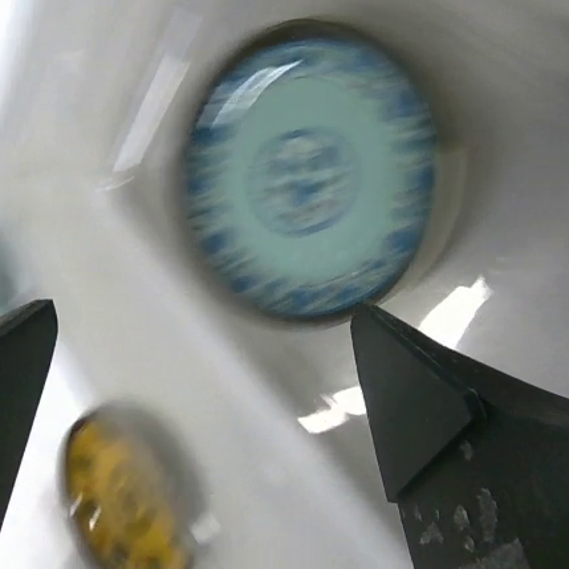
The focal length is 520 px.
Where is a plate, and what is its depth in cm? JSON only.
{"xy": [311, 157], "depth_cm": 25.5}
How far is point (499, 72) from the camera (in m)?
0.22
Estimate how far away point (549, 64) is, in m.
0.21
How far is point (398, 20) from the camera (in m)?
0.24
